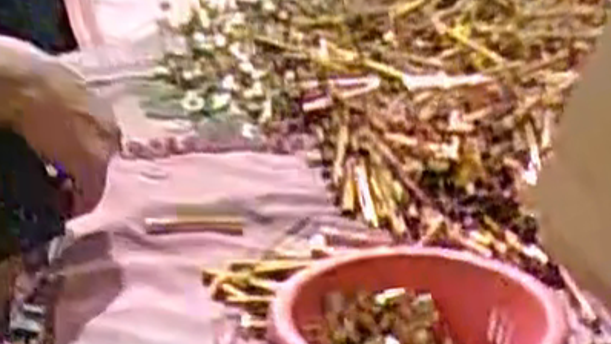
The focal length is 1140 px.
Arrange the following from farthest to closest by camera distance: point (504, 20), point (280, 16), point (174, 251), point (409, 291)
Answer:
1. point (504, 20)
2. point (280, 16)
3. point (174, 251)
4. point (409, 291)

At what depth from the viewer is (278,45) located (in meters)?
1.23

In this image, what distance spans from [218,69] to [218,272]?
396 millimetres

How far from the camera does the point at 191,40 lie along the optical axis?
1.32 meters

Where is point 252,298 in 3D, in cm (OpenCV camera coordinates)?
(-4.0, 9.7, 86.6)

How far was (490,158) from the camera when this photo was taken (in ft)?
3.51

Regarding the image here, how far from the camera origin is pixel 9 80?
0.84 m

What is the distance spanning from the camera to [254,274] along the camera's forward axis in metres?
0.89

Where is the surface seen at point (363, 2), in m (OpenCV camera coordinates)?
(0.068, -0.199, 1.343)

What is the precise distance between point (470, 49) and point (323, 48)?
0.17 metres

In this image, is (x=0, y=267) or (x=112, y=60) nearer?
(x=0, y=267)

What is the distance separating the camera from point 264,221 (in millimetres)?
1008

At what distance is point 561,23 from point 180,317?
751 millimetres

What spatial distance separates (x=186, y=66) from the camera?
4.014 ft

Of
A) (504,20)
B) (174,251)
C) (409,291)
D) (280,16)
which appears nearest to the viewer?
(409,291)

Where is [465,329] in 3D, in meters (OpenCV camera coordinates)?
(0.108, 0.106, 0.761)

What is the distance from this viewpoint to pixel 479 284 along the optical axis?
0.76 m

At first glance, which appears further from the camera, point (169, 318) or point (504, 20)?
point (504, 20)

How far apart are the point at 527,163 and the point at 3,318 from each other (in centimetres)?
49.2

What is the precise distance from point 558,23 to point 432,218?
1.777ft

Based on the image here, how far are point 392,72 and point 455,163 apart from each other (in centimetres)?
22.4

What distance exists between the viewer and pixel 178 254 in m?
0.95

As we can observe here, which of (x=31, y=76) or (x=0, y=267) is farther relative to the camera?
(x=0, y=267)
